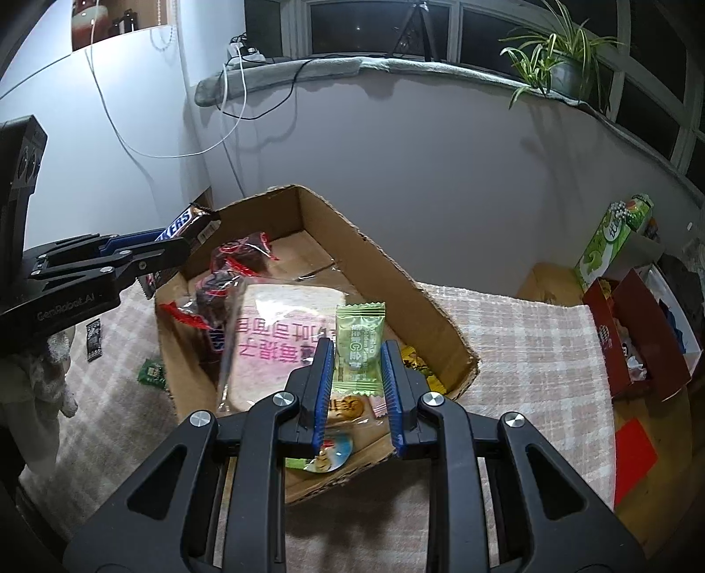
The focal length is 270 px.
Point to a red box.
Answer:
(635,334)

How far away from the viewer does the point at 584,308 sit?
0.23 m

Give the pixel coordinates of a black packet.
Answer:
(93, 338)

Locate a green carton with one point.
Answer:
(609, 239)

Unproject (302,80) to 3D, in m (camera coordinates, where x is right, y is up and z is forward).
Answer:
(-0.108, 0.409, 0.445)

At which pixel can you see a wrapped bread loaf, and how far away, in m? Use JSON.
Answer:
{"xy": [282, 334], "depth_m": 0.164}

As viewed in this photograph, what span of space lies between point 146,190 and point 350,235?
55.9 centimetres

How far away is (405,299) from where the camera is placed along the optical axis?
0.633ft

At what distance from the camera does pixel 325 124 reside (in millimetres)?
515

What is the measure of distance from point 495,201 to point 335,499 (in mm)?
622

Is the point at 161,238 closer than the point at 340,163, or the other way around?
the point at 161,238

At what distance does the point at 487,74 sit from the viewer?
0.37 m

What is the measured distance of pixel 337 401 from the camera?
142mm

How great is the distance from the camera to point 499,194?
20.91 inches

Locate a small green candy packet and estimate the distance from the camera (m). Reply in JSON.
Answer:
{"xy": [358, 348], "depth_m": 0.122}

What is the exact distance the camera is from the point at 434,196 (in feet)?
1.91

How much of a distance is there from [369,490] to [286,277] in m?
0.20

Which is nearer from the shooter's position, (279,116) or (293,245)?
(293,245)

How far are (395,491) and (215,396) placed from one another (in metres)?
0.15

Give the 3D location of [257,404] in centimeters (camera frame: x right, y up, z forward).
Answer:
(-3.0, -3.9, 7.3)

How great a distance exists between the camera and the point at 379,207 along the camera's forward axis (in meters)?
0.64

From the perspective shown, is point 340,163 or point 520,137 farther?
point 340,163
